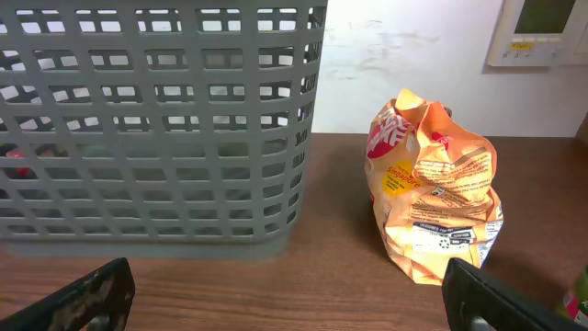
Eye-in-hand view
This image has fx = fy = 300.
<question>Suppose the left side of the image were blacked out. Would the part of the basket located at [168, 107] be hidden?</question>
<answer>yes</answer>
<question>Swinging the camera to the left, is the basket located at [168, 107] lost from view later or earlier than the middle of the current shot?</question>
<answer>later</answer>
